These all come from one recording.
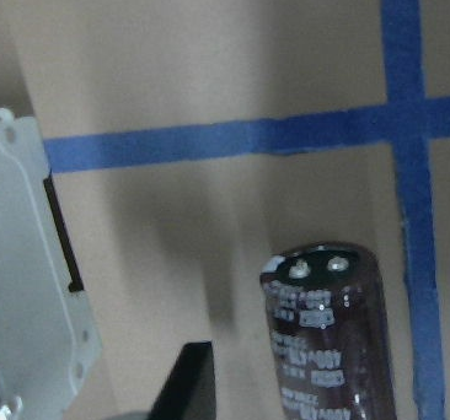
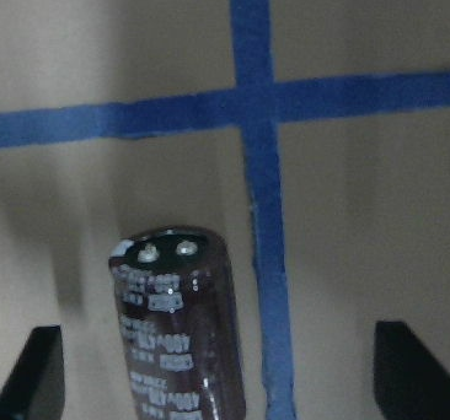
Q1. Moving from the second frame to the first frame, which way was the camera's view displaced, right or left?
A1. Left

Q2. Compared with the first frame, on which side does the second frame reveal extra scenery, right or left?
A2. Right

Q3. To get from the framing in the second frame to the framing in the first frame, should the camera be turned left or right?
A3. Left

